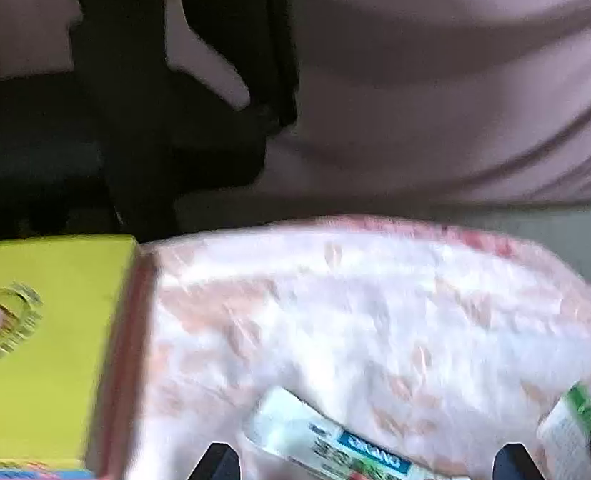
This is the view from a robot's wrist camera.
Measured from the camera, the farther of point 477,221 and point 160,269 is point 477,221.
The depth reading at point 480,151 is 96.1 cm.
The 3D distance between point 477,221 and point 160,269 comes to 103.6 cm.
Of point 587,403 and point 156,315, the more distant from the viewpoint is point 156,315.
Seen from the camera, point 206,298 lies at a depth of 18.9 cm.
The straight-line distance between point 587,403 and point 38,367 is 21.2 cm.
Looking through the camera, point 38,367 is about 13.7 cm away.
